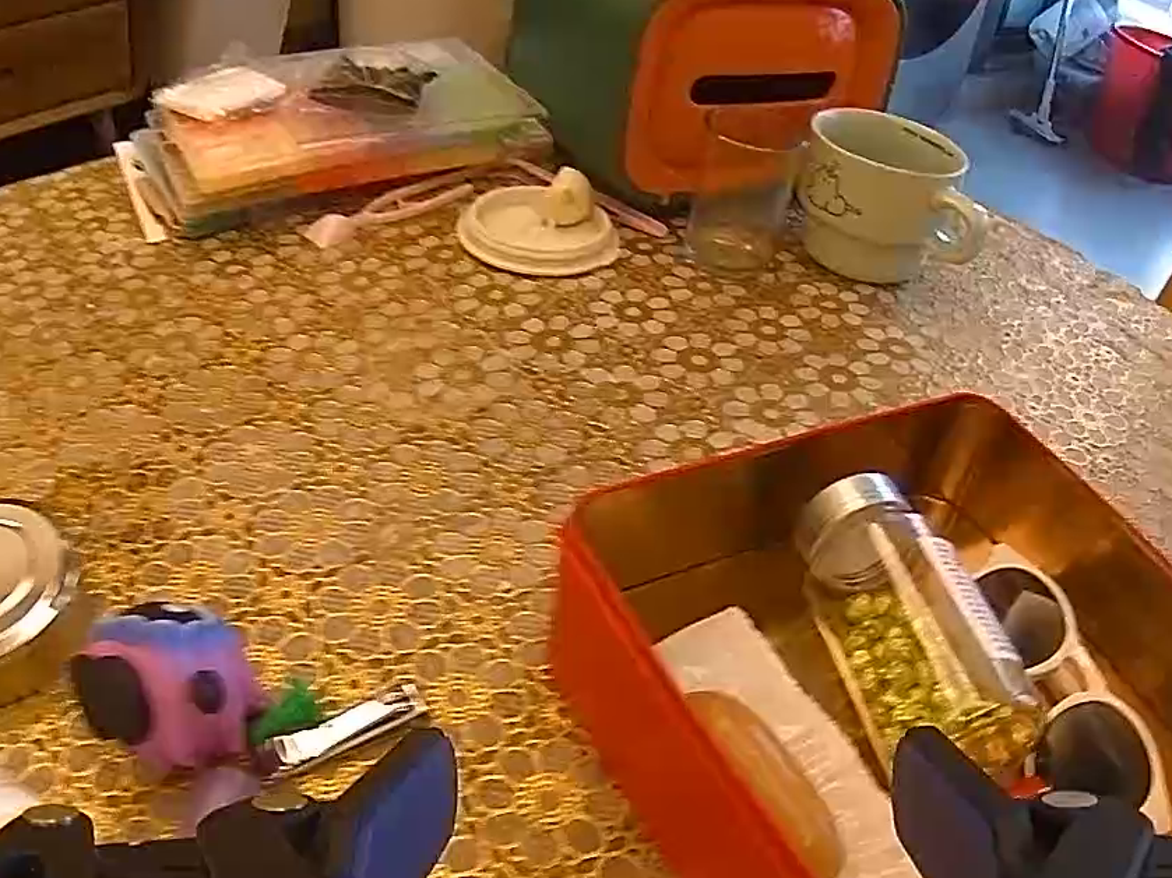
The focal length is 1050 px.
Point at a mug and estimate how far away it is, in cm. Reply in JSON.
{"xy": [877, 187], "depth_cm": 51.4}
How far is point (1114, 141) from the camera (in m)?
2.424
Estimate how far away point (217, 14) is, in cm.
138.6
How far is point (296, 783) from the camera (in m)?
0.290
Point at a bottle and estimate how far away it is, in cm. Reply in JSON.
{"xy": [915, 641], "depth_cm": 31.1}
